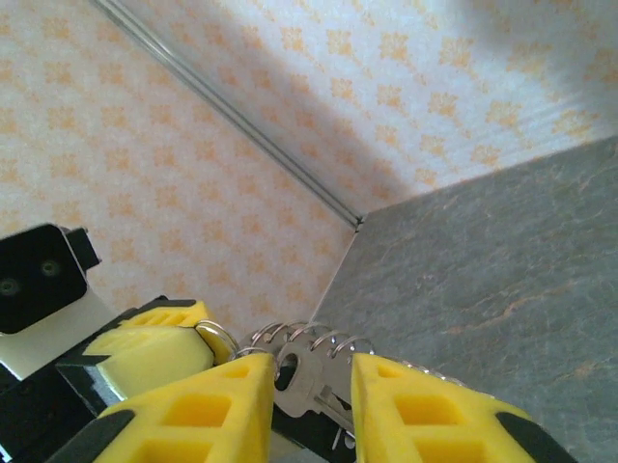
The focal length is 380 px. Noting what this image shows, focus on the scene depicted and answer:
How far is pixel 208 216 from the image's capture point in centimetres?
85.4

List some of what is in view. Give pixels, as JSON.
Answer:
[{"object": "keyring", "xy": [220, 338]}, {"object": "silver key", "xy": [307, 391]}]

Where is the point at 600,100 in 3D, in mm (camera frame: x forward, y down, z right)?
(497, -170, 382)

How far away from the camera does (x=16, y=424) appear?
15.0 cm

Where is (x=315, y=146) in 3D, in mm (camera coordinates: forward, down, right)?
(886, -193, 6)

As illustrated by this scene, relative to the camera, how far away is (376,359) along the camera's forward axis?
0.085 meters

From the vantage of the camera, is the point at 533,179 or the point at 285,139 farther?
the point at 285,139

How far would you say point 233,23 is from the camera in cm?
70.1

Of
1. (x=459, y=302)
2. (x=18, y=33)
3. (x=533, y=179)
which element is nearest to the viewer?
(x=459, y=302)

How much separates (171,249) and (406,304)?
1.628ft

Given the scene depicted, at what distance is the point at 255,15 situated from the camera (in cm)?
66.2

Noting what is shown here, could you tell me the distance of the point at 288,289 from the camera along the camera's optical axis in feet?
3.043

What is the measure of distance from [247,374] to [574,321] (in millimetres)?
440

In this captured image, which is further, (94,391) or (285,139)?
(285,139)

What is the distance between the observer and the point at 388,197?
90.3cm

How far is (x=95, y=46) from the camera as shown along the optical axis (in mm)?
782

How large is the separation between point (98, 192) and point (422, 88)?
643mm

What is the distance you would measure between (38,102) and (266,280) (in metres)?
0.584
